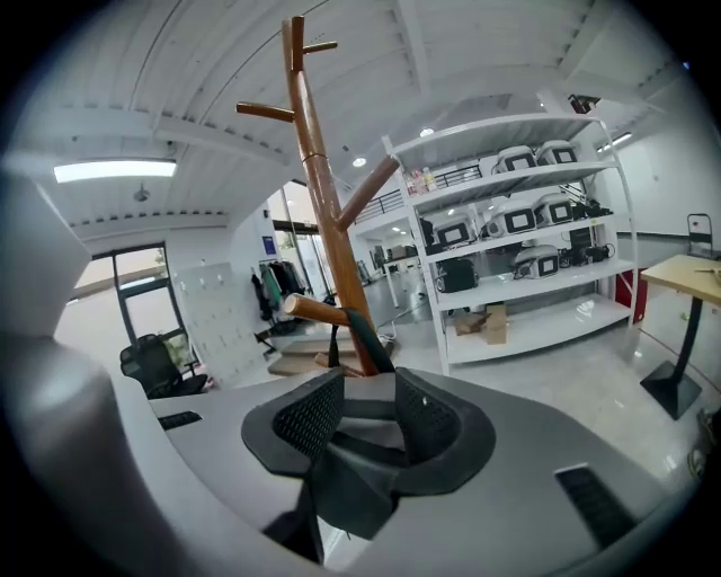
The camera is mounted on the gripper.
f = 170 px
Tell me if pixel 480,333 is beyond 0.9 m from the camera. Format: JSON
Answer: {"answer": true}
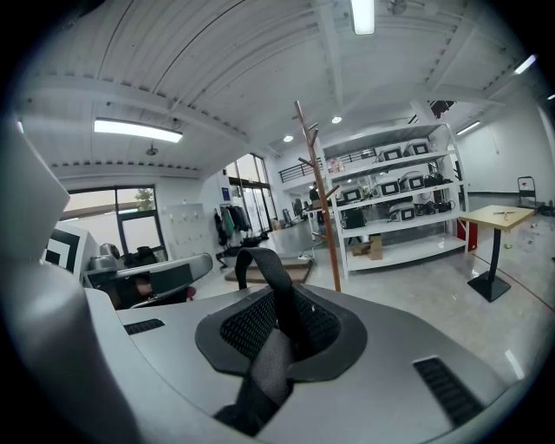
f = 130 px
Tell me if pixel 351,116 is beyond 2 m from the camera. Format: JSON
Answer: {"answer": true}
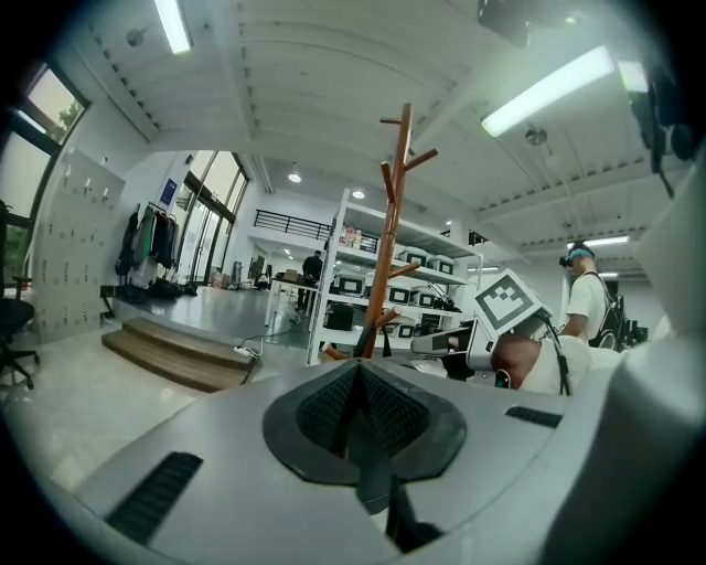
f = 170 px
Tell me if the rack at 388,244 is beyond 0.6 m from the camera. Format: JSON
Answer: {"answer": false}
